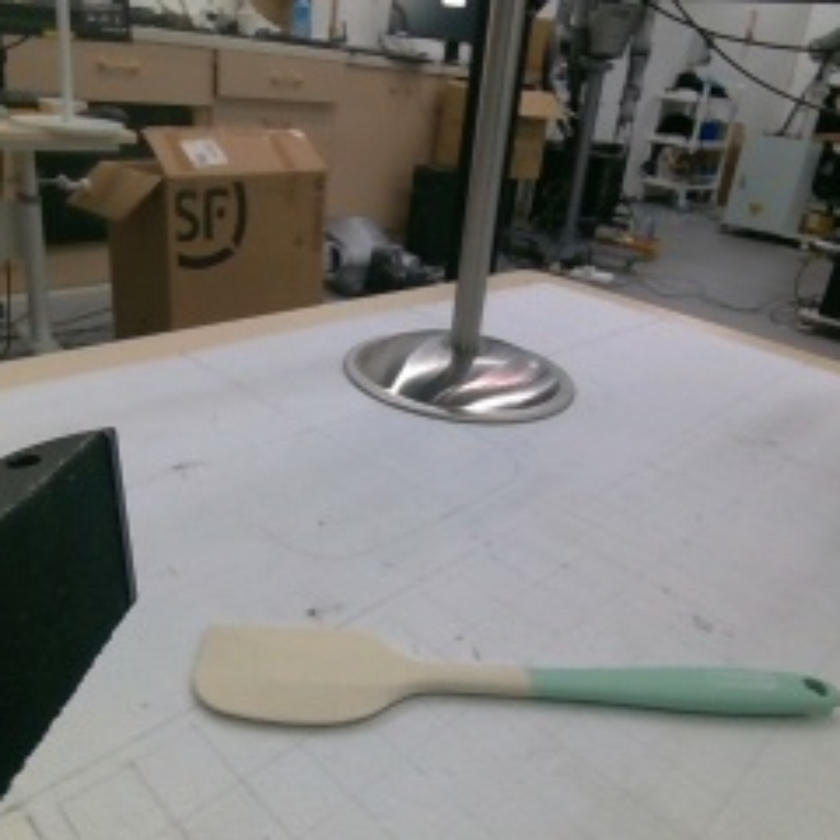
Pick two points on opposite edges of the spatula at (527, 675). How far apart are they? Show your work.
Physical size ≈ 19.7 cm
Edges: (197, 675), (792, 675)
Apparent size = 792 − 197 = 595 px
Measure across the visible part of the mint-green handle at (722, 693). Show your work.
Physical size ≈ 10.4 cm
Edges: (533, 693), (838, 693)
Apparent size = 838 − 533 = 305 px
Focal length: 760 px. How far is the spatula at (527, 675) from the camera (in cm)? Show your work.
Distance from the camera = focal length × physical size ÷ apparent size = 760 × 19.7 ÷ 595 = 25.2 cm
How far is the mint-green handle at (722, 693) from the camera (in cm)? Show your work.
Distance from the camera = focal length × physical size ÷ apparent size = 760 × 10.4 ÷ 305 = 25.9 cm
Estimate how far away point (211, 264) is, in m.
1.93
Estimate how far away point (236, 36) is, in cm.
271.4
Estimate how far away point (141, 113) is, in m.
2.59
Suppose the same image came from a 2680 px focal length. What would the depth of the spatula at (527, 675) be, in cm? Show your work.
Distance from the camera = focal length × physical size ÷ apparent size = 2680 × 19.7 ÷ 595 = 88.7 cm
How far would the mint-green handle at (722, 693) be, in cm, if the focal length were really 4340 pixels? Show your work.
Distance from the camera = focal length × physical size ÷ apparent size = 4340 × 10.4 ÷ 305 = 148.0 cm
